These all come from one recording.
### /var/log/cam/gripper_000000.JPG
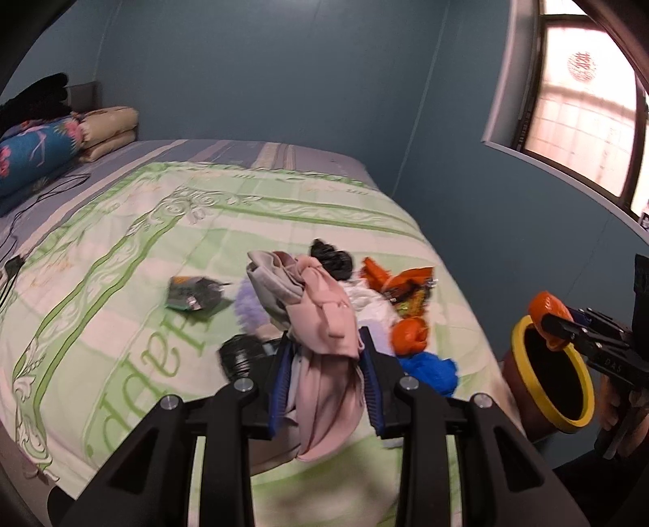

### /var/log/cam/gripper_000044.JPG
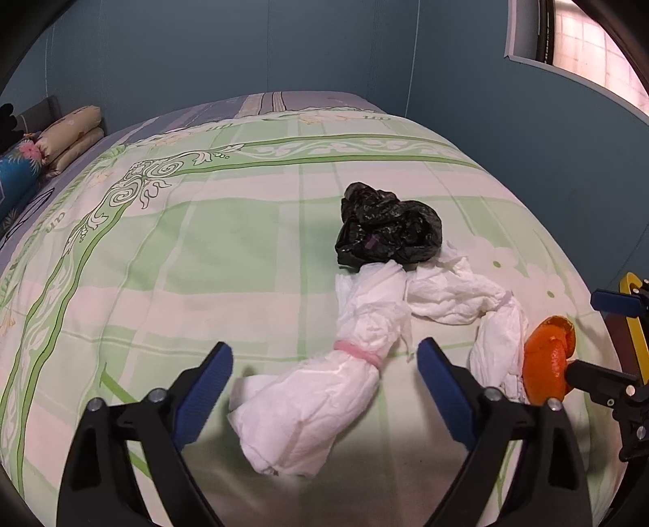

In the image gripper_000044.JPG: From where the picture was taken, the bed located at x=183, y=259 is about 19.6 centimetres away.
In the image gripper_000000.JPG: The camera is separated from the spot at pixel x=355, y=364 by 10.5 centimetres.
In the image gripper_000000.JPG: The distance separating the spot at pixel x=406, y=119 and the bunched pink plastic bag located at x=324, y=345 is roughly 182.1 centimetres.
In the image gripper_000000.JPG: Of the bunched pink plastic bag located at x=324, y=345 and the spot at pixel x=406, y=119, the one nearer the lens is the bunched pink plastic bag located at x=324, y=345.
